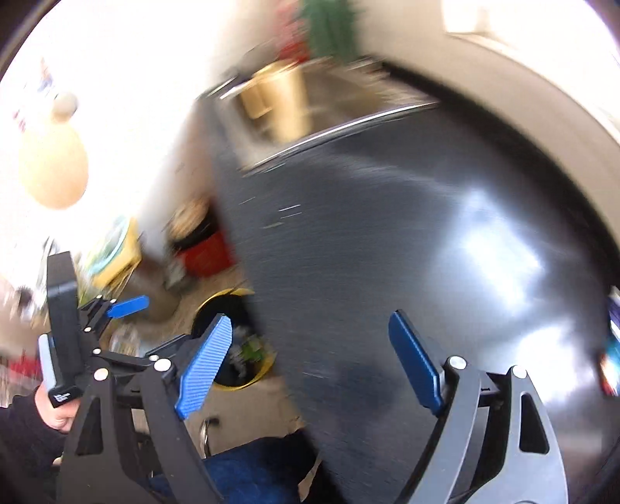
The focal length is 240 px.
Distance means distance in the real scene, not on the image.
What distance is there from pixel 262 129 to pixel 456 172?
55.6 cm

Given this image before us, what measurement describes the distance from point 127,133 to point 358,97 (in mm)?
896

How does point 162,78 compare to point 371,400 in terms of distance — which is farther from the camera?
point 162,78

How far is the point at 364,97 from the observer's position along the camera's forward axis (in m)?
0.46

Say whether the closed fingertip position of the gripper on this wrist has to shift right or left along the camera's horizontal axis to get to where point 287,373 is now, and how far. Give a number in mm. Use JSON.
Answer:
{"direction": "left", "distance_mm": 25}

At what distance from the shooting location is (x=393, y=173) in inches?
11.84

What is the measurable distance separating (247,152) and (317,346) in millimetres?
335

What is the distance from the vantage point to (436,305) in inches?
8.30

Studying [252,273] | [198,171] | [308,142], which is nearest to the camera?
[252,273]

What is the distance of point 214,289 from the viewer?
45.87 inches

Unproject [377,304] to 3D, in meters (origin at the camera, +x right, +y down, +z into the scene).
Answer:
(0.064, 0.049, 0.224)

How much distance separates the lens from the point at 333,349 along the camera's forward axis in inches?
8.36

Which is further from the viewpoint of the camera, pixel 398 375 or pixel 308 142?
pixel 308 142

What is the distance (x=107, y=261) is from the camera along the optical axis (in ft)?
2.32

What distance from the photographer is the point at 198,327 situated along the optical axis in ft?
1.82

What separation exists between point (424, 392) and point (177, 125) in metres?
1.08

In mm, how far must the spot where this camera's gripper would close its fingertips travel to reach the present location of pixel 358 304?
110

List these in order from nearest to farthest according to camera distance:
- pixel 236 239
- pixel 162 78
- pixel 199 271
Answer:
1. pixel 236 239
2. pixel 162 78
3. pixel 199 271

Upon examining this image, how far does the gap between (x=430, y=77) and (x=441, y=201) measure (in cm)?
38.0

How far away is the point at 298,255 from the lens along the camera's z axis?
0.879 ft

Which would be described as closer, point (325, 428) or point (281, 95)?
point (325, 428)

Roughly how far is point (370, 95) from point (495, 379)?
1.864 ft

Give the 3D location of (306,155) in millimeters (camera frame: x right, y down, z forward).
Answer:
(-8, -156, 351)

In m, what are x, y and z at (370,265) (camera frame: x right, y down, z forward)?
(0.061, 0.012, 0.245)

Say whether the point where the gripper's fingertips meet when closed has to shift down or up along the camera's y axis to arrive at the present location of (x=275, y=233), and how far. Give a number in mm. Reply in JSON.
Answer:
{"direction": "up", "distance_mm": 62}

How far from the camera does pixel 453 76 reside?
332 millimetres

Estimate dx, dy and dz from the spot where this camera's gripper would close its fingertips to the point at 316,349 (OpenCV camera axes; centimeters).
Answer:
(0.3, 5.4, 8.6)
